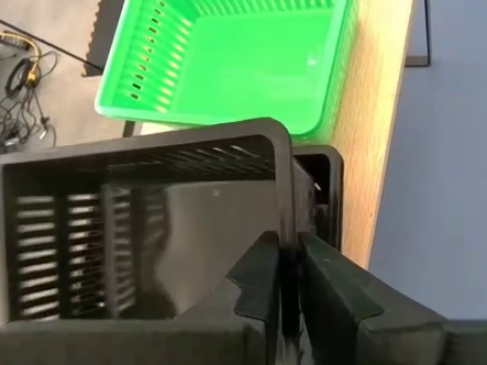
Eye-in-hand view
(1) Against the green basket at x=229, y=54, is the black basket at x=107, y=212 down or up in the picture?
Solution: Down.
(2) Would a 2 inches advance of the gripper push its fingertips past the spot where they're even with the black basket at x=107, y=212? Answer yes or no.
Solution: No.
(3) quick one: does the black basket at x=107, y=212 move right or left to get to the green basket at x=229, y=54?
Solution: Right.
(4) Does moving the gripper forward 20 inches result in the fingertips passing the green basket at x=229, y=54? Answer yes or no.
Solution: Yes.
